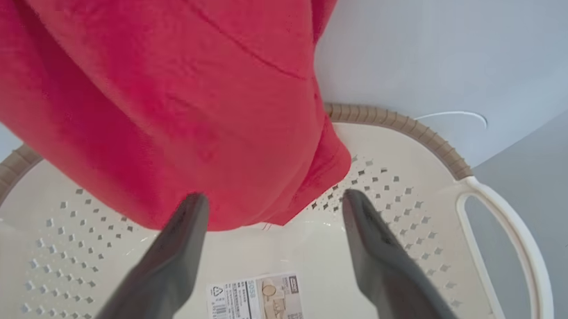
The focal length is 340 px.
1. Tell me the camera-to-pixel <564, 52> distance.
20.1 centimeters
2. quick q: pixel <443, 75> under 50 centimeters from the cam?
Yes
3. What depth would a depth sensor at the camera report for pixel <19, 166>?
17.4 centimeters
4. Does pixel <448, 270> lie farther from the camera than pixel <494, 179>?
No
